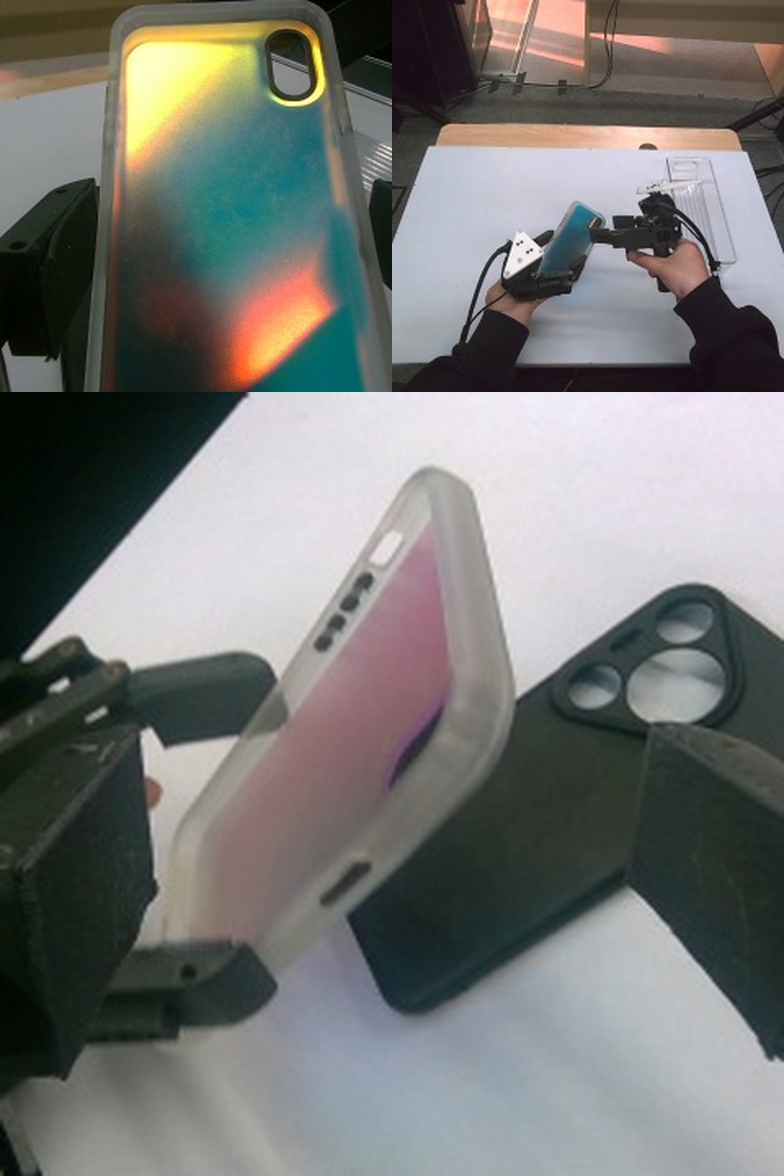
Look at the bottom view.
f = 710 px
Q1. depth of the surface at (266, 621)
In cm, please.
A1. I'd estimate 36.0 cm.

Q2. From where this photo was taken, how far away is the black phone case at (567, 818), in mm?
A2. Maybe 226 mm.

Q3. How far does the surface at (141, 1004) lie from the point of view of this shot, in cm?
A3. Around 13.5 cm.

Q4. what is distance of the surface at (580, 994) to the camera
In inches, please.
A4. 8.3 in, roughly.

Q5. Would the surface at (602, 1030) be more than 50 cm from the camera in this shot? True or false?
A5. false

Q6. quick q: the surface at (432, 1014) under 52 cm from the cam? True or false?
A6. true

